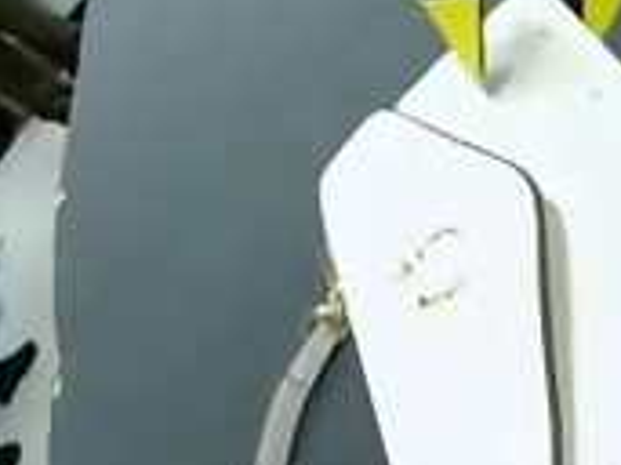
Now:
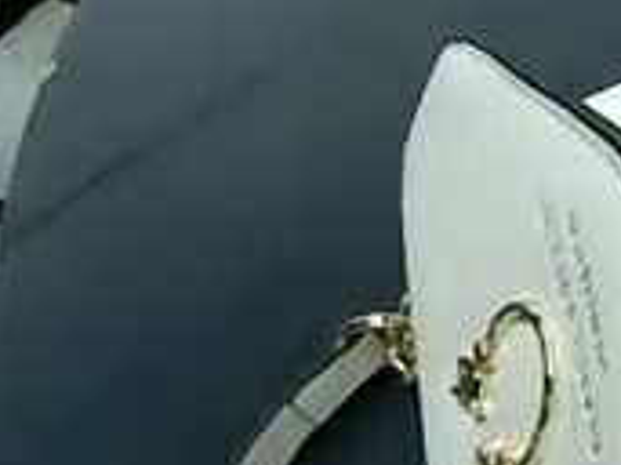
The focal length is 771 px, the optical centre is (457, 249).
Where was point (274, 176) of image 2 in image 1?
[241, 240]
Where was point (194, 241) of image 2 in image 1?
[198, 298]
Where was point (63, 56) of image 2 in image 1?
[69, 180]
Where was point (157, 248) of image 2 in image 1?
[175, 310]
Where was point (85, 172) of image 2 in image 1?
[111, 270]
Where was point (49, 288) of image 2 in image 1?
[106, 359]
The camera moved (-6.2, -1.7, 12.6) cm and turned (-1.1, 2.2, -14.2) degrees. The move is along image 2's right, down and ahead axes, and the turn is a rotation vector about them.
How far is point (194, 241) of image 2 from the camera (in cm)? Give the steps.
In image 1: (198, 298)
Lens distortion: too large to triangulate
Depth ~ 31.2 cm
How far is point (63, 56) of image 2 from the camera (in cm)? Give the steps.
In image 1: (69, 180)
Lens distortion: too large to triangulate
Depth ~ 57.0 cm
